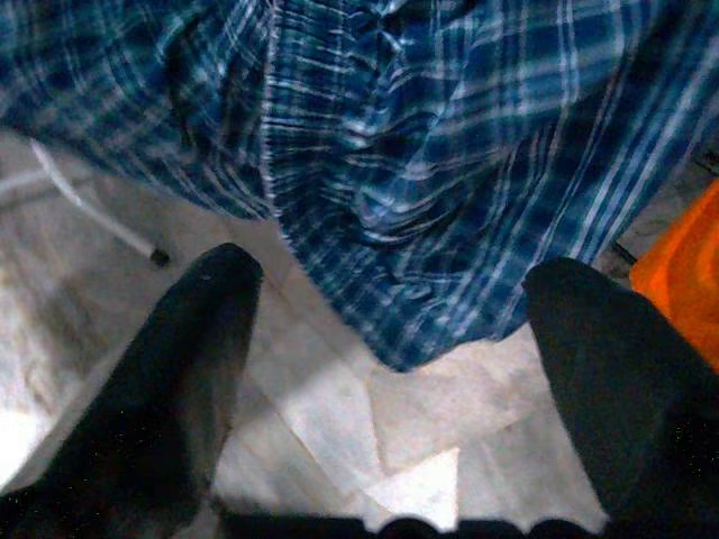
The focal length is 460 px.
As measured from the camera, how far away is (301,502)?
2.191 ft

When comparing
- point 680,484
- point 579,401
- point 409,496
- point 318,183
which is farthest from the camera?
point 409,496

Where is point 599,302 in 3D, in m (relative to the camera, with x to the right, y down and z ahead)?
(0.042, 0.007, 0.079)

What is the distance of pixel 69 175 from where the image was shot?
90.4 cm

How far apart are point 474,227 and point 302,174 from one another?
7.3cm

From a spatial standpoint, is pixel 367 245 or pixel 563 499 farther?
pixel 563 499

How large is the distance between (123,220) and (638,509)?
95.3 centimetres

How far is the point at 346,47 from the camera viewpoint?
135 mm

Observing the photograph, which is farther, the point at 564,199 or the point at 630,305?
the point at 564,199

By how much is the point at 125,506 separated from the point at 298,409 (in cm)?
71.5

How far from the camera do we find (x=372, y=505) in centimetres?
68.2

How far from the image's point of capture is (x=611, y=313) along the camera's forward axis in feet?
0.247

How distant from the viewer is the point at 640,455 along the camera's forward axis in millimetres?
67

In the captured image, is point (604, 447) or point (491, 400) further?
point (491, 400)

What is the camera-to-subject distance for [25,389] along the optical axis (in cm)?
68.3

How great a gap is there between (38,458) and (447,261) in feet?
0.516

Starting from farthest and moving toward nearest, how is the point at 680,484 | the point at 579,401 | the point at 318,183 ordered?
the point at 318,183 > the point at 579,401 > the point at 680,484

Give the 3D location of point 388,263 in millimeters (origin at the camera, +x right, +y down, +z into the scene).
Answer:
(12, -1, 188)

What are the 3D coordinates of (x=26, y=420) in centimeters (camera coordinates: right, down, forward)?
(-48.8, 22.8, 66.1)

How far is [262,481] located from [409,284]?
1.963 ft

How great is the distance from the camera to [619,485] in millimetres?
71

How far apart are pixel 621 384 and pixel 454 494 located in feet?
2.395

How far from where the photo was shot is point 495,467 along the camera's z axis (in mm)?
739
